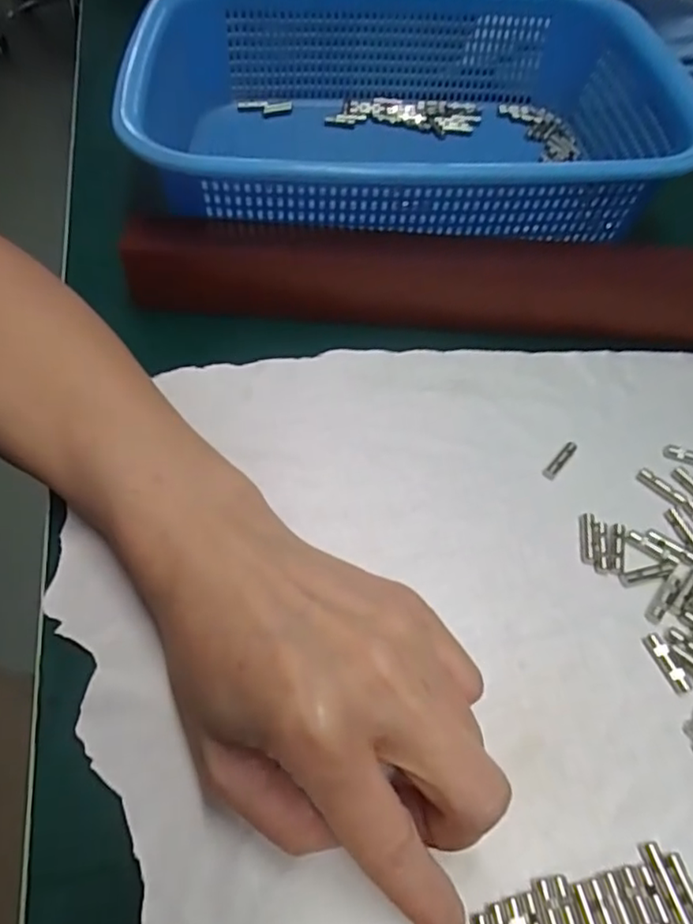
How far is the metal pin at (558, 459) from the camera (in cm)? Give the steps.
Endpoints: (574, 442), (545, 478)
True span ~ 2.0 cm
Apparent span = sqrt((574 - 545)**2 + (478 - 442)**2) = 46 px
Focal length ~ 600 px
Distance = focal length * true span / apparent span = 600 * 2.0 / 46 = 26.1 cm
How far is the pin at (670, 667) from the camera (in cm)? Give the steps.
Endpoints: (648, 634), (687, 693)
True span ~ 2.5 cm
Apparent span = sqrt((687 - 648)**2 + (693 - 634)**2) = 71 px
Distance = focal length * true span / apparent span = 600 * 2.5 / 71 = 21.1 cm
